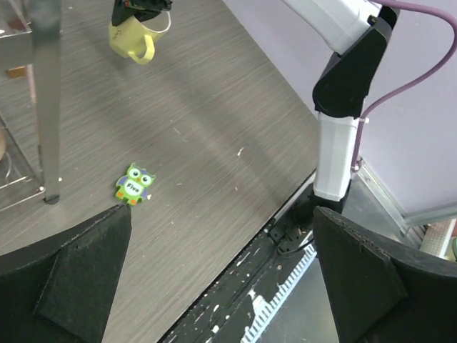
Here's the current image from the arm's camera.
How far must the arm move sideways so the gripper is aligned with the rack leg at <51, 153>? 19.6 centimetres left.
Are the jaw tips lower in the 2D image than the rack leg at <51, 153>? Yes.
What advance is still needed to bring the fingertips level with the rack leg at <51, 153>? 15.8 centimetres.
